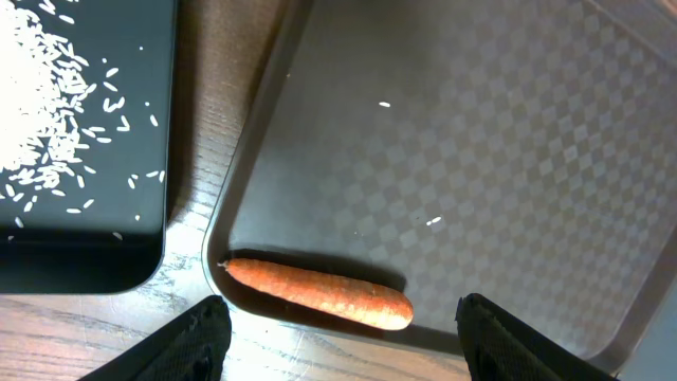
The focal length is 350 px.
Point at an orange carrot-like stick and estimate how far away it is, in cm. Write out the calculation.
Pixel: (367, 303)
Opposite edges: (227, 262), (413, 316)
Apparent size = sqrt((413 - 227)**2 + (316 - 262)**2) = 194 px
True size ~ 13.0 cm
Distance from the camera = focal length * true size / apparent size = 350 * 13.0 / 194 = 23.5 cm
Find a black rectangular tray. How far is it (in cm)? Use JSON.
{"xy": [452, 170], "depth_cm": 24.7}
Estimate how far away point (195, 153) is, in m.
0.203
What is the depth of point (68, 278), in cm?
17.2
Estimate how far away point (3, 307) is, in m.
0.196
